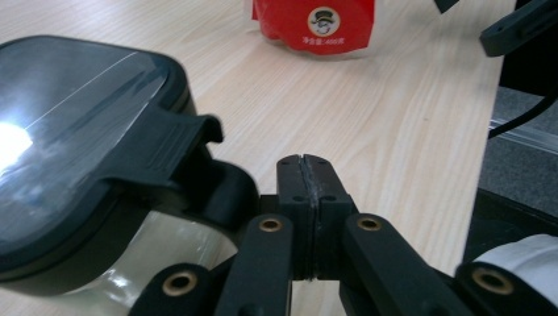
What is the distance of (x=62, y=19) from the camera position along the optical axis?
0.976 feet

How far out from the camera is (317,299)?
0.417 ft

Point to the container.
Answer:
(73,144)

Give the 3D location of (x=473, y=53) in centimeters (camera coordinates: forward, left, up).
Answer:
(24.5, -16.8, 9.1)

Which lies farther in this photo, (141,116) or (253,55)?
(253,55)

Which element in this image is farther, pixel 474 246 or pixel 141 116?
pixel 474 246

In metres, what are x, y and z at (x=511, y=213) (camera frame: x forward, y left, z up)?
(0.318, -0.261, -0.063)

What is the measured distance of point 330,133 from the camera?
0.617 feet

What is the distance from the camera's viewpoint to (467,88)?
215mm

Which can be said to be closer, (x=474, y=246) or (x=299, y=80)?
(x=299, y=80)

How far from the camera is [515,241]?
0.270 m

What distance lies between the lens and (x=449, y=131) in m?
0.188

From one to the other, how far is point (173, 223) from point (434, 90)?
0.670ft

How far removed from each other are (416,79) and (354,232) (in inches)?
7.72

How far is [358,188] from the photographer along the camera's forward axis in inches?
6.36

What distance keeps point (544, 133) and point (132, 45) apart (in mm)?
1263

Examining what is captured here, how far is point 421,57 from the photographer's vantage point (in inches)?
9.54

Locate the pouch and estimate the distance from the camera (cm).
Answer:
(316,23), 20.8 cm

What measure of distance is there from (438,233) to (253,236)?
0.393ft
